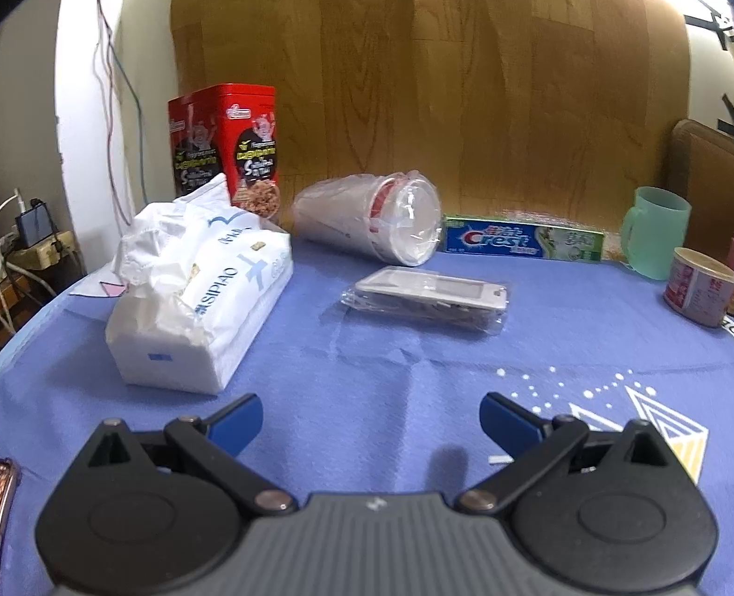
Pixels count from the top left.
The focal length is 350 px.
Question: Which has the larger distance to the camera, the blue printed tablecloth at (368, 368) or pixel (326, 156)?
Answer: Pixel (326, 156)

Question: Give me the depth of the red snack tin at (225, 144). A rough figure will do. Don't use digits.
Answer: Twenty-seven centimetres

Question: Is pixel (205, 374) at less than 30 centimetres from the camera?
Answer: Yes

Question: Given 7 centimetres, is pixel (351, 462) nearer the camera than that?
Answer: No

